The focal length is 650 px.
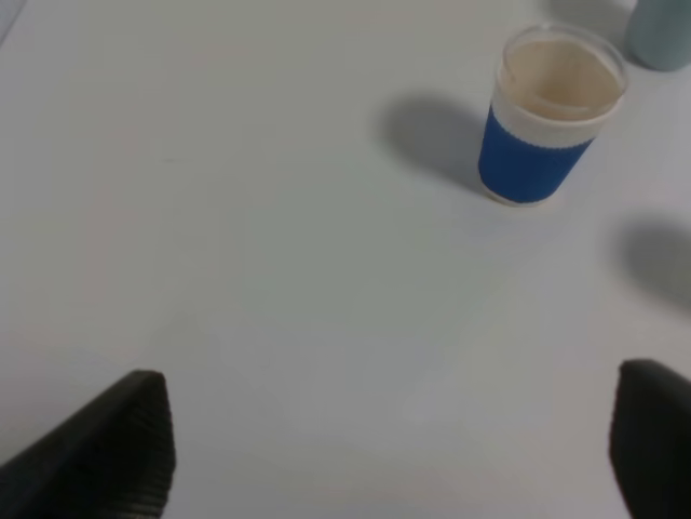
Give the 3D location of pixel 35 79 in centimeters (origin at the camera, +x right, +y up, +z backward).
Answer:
(-22.3, 12.7, -47.9)

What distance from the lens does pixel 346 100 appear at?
18.79 inches

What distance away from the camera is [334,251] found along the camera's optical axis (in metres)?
0.400

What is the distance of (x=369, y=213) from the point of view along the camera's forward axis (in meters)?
0.419

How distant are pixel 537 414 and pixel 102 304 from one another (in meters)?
0.243

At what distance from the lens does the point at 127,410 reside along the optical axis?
0.102m

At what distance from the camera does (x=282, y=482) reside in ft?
1.026

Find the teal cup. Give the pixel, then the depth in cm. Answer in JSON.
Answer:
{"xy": [661, 32], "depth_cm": 47.9}

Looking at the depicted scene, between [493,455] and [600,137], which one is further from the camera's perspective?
[600,137]

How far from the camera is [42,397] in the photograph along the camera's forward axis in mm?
331

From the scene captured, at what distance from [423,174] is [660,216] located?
0.507 feet

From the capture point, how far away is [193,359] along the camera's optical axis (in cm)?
35.0

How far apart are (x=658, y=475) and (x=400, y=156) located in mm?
362

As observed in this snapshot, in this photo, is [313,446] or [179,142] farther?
[179,142]

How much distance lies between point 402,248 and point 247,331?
0.357 feet

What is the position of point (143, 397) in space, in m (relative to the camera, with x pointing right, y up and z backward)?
(-0.032, -0.023, -0.106)

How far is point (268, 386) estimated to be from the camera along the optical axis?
34.4cm
